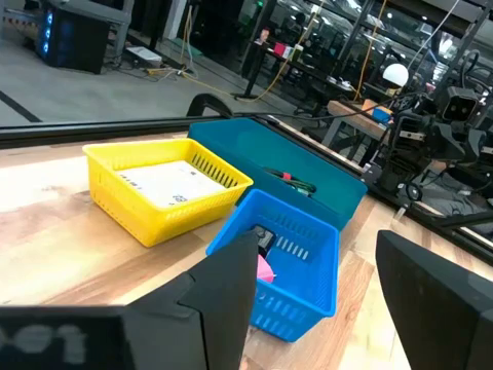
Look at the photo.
gripper advance to level with the blue bin at pixel [295, 301] - 12 cm.
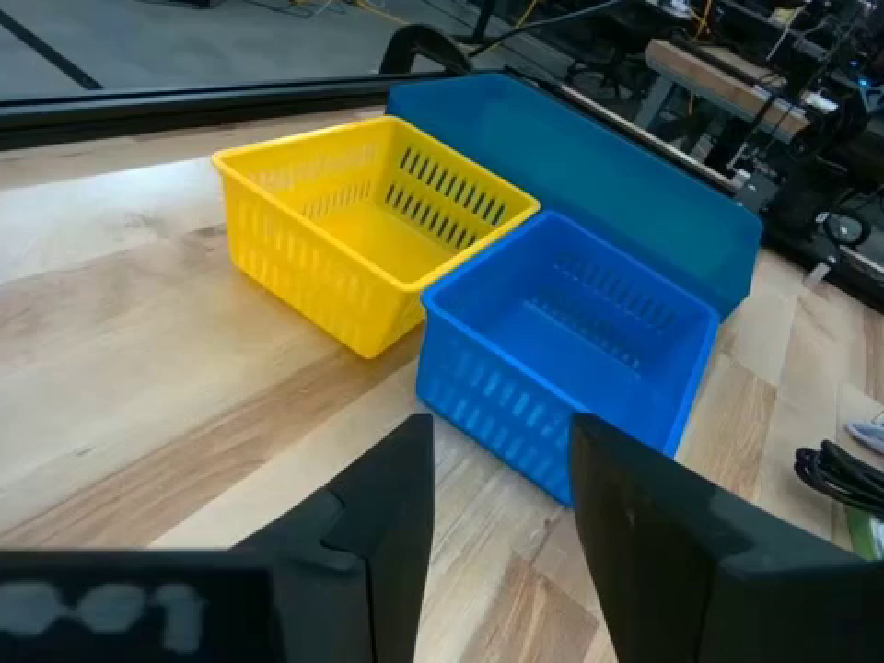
gripper advance to level with the blue bin at pixel [566, 334] - 24 cm.
